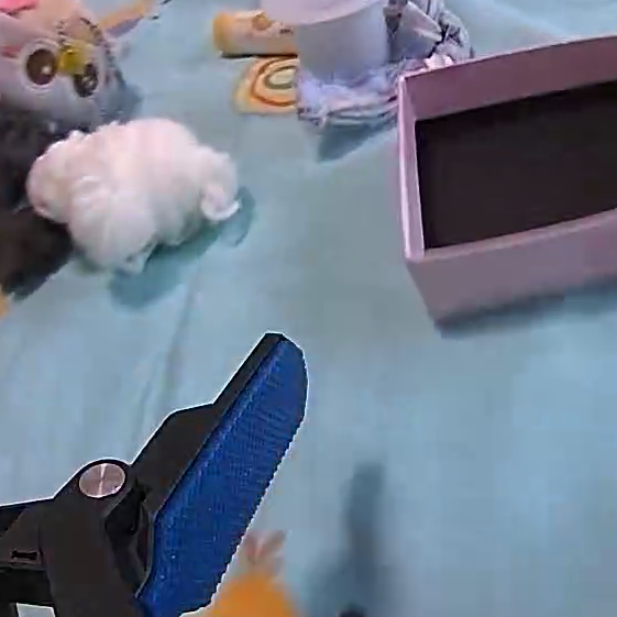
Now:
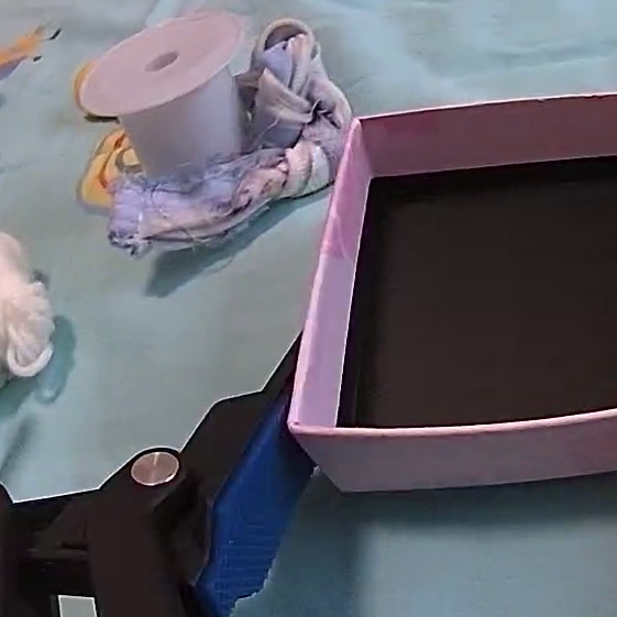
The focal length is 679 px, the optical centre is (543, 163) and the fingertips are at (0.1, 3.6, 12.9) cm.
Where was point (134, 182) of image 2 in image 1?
[312, 77]
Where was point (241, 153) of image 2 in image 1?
[389, 61]
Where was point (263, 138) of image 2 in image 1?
[406, 51]
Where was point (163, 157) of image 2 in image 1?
[328, 63]
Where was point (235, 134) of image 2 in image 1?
[386, 47]
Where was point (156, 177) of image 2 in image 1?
[328, 75]
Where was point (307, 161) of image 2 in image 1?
[442, 66]
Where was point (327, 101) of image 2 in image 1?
[453, 26]
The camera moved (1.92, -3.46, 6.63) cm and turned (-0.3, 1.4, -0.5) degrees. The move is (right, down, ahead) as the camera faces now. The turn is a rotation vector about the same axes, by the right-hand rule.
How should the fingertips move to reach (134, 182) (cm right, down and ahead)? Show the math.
In image 1: (312, 77)
Lens distortion: too large to triangulate
Depth by eye ~ 14.5 cm
Right of the camera ~ -10.0 cm
Down from the camera ~ 0.5 cm
Offset = (right, down, depth) - fingertips = (-10.0, 0.5, 14.5) - (0.1, 3.6, 12.9) = (-10.1, -3.1, 1.6) cm
Between the fingers? no
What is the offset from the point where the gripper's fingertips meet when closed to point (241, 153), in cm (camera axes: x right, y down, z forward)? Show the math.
In image 1: (389, 61)
Lens distortion: too large to triangulate
Depth by eye ~ 16.1 cm
Right of the camera ~ -7.7 cm
Down from the camera ~ -0.2 cm
Offset = (right, down, depth) - fingertips = (-7.7, -0.2, 16.1) - (0.1, 3.6, 12.9) = (-7.8, -3.8, 3.2) cm
Between the fingers? no
